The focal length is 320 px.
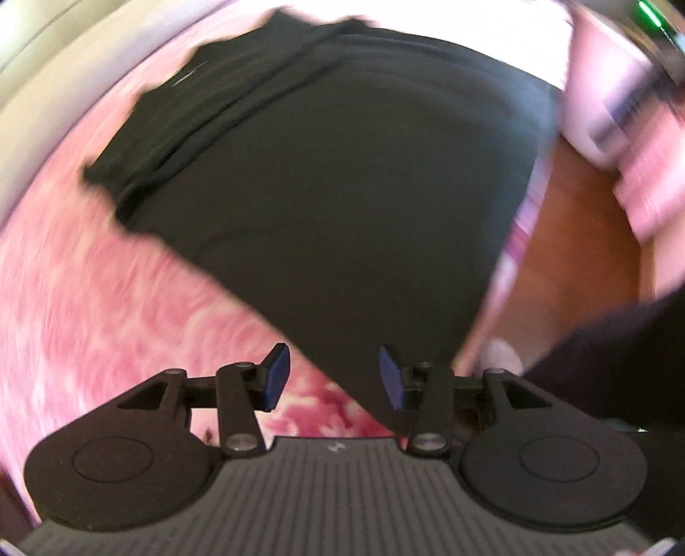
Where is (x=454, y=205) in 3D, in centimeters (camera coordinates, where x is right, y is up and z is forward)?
(10.4, 7.0, 27.3)

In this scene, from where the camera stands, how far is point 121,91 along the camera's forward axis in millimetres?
459

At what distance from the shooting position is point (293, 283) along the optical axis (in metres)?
0.264

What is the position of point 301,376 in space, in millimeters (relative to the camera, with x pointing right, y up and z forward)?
(-31, -73, 237)

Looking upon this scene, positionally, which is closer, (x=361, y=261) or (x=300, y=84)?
(x=361, y=261)

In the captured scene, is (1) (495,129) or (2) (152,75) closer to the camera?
(1) (495,129)

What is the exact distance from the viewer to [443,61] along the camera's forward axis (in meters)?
0.365

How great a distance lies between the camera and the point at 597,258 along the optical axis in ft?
2.731

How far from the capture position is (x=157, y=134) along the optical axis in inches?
14.46

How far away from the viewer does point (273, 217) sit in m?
0.290

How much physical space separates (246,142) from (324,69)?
16.8 cm

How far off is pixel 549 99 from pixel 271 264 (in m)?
0.444

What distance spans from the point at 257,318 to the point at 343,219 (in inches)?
4.53

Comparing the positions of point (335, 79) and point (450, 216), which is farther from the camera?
point (335, 79)

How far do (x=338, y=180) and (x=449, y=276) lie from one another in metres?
0.140

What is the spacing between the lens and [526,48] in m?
0.378

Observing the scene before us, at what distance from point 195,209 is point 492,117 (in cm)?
35.9

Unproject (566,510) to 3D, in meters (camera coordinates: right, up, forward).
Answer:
(0.039, -0.040, 0.034)

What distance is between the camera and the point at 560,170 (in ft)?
3.069

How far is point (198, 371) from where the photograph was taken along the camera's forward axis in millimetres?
245

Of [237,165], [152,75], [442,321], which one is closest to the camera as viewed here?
[442,321]

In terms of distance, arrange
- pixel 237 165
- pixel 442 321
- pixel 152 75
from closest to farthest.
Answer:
1. pixel 442 321
2. pixel 237 165
3. pixel 152 75

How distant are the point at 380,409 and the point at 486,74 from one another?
1.479 feet
